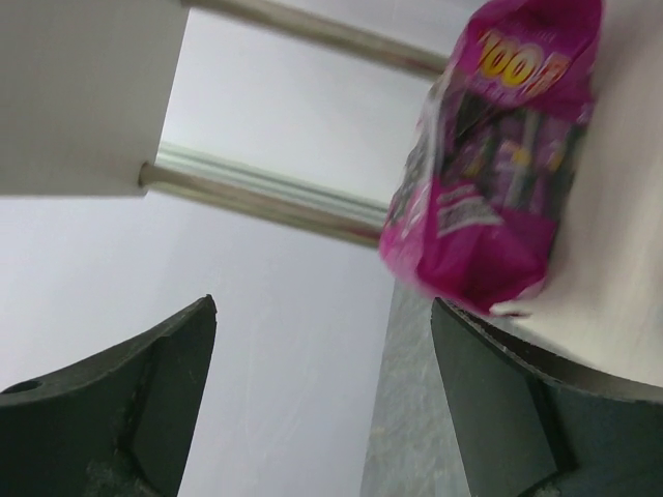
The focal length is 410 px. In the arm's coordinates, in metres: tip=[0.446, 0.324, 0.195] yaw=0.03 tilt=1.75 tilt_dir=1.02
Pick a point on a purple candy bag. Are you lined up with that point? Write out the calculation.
Purple candy bag: at (478, 204)
Going straight down, the gripper lands at: (598, 387)
Offset right in the image ≈ 0.051 m (measured in the arm's xy plane; from this camera angle, the point appears left of the landing spot)
Offset up in the image ≈ 0.044 m
Image right, in the arm's axes = (cos(yaw), sin(yaw)) = (cos(0.03), sin(0.03)) = (1.000, 0.030)
Image up, in the arm's axes = (-sin(yaw), cos(yaw)) = (-0.030, 1.000)
Move = offset right × image right + offset up × image up = 0.051 × (1.000, 0.030) + 0.044 × (-0.030, 1.000) = (0.050, 0.046) m
Target = tip + move = (0.446, 0.324) + (0.050, 0.046) = (0.496, 0.370) m
Distance to move = √(0.050² + 0.046²) = 0.068 m
Lined up (within 0.02 m)? 0.068 ≥ 0.02, so no
